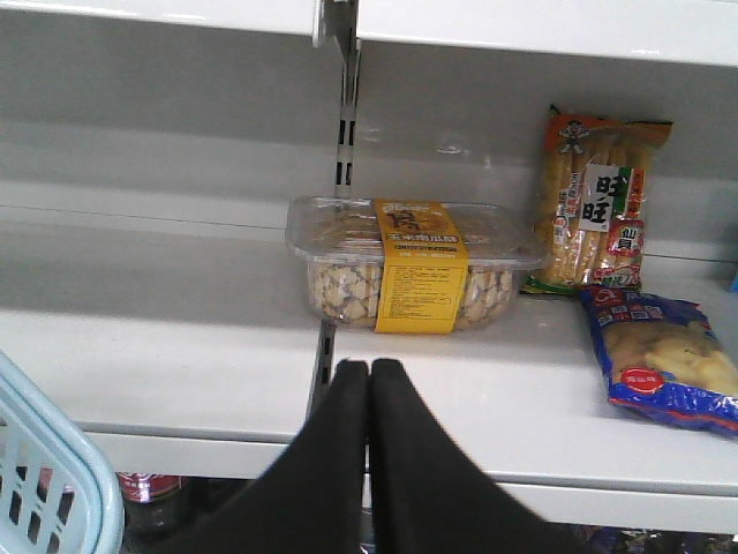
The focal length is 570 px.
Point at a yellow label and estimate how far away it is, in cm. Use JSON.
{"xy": [427, 259], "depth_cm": 49.0}
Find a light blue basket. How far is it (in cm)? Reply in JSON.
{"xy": [50, 458], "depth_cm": 27.7}
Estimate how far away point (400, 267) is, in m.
0.489
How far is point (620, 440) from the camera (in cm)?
42.9
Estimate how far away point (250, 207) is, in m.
0.704
